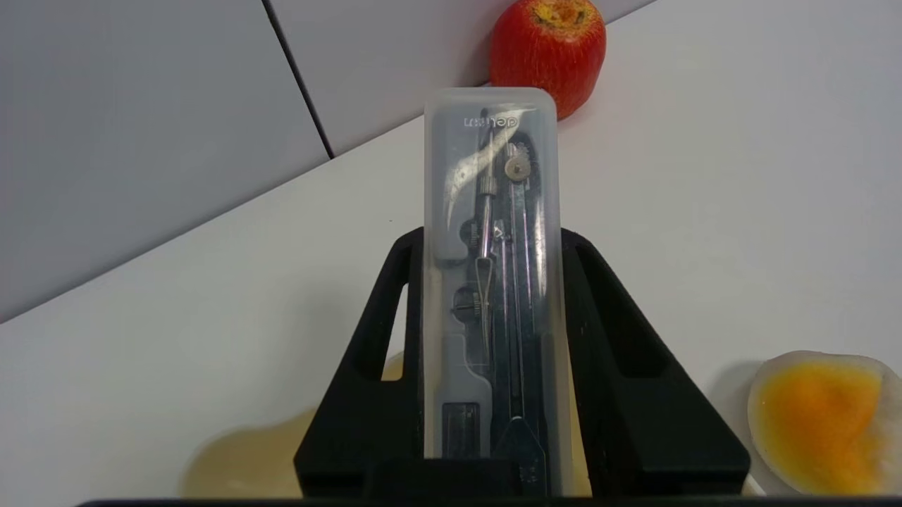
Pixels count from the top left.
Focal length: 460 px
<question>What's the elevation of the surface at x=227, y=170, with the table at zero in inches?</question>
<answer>1.3 inches</answer>
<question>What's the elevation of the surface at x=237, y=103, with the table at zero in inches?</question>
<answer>2.9 inches</answer>
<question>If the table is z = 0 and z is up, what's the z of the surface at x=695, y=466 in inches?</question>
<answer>6.6 inches</answer>
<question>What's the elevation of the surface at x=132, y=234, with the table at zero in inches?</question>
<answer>0.7 inches</answer>
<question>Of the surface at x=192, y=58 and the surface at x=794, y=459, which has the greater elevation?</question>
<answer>the surface at x=192, y=58</answer>
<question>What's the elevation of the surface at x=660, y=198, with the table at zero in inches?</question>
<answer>0.0 inches</answer>
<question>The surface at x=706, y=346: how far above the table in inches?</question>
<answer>0.0 inches</answer>
